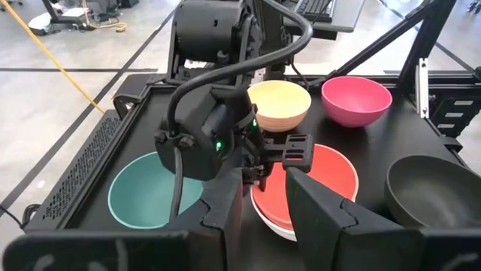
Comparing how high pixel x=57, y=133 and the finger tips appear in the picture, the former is higher.
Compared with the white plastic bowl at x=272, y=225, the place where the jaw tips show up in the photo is higher.
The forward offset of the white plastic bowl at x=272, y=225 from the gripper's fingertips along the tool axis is 178 millimetres.
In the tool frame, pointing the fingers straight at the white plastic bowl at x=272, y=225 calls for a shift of 31 millimetres right and 173 millimetres down.
